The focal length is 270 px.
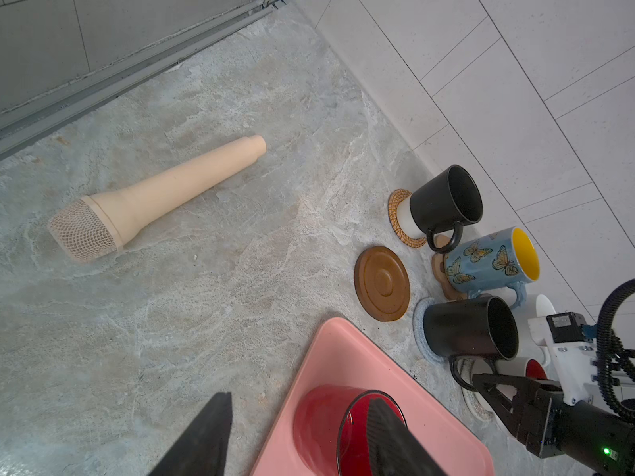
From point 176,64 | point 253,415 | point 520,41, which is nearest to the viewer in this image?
point 253,415

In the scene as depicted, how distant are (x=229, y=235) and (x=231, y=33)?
0.304 metres

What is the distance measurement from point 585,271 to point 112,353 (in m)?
0.881

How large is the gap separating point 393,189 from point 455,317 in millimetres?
235

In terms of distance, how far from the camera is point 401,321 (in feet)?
1.405

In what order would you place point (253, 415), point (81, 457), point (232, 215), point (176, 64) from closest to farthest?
point (81, 457) → point (253, 415) → point (232, 215) → point (176, 64)

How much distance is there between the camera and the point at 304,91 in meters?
0.460

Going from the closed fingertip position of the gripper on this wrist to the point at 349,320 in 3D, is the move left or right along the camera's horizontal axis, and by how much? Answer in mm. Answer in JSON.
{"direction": "right", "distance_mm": 47}

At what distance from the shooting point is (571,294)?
68.5 centimetres

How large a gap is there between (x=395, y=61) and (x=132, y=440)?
0.653 m

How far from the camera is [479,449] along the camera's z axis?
43.3 centimetres

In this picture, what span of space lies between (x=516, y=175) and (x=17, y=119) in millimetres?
767

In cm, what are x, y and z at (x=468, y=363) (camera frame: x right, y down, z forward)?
(26.2, 20.7, 47.8)

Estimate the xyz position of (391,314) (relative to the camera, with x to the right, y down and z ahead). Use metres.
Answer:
(0.109, 0.110, 0.406)

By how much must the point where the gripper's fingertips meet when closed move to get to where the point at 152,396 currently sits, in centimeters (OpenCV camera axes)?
(-14.3, 7.8, 13.5)

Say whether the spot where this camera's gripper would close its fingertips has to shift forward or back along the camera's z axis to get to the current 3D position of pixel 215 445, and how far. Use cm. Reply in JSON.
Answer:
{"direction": "back", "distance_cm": 2.0}

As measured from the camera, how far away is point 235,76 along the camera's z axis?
388 mm

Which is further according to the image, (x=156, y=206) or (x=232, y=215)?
(x=232, y=215)

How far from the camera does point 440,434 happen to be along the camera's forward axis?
40.1 centimetres

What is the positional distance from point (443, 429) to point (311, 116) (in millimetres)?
506

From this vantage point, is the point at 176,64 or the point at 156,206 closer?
the point at 156,206

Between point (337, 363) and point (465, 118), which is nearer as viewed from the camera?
point (337, 363)

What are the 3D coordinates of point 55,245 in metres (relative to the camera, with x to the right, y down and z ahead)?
(-0.232, 0.006, 0.219)

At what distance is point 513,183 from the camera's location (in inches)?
23.10

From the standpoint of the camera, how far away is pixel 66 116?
26.2cm

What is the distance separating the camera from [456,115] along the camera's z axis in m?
0.552

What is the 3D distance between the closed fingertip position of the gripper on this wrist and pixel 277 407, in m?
0.229
